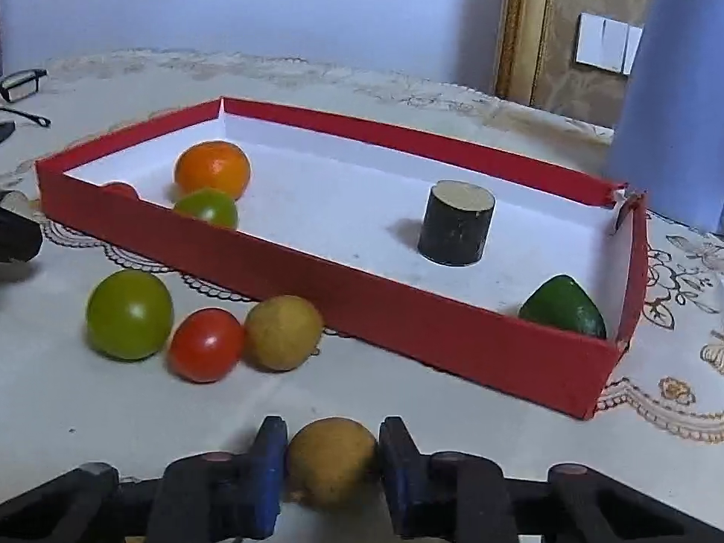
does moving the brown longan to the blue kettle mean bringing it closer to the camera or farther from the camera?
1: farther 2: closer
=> 1
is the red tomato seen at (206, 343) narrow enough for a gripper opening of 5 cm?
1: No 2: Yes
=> 2
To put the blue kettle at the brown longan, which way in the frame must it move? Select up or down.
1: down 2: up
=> 1
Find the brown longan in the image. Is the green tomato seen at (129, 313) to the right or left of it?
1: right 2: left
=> 2
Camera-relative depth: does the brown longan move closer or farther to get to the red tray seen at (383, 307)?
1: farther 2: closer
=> 1
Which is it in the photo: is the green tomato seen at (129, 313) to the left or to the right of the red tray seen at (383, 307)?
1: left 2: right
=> 1
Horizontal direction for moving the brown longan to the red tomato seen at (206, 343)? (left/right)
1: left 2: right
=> 1
